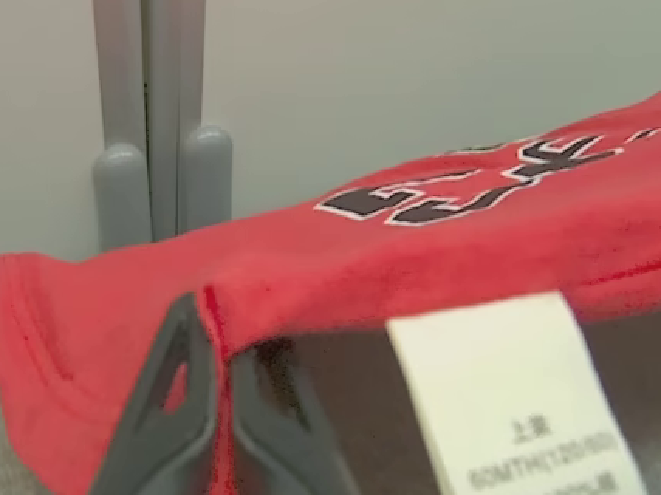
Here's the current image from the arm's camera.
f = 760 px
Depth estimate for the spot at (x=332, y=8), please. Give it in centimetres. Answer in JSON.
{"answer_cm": 54.6}
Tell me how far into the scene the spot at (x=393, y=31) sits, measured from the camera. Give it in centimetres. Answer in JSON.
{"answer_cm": 58.4}
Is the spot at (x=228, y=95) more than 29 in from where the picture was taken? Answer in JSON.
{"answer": false}
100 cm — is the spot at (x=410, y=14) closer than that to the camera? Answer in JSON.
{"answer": true}
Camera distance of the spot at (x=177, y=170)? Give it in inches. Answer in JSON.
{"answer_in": 22.0}
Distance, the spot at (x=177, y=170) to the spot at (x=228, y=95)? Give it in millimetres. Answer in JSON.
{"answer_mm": 67}
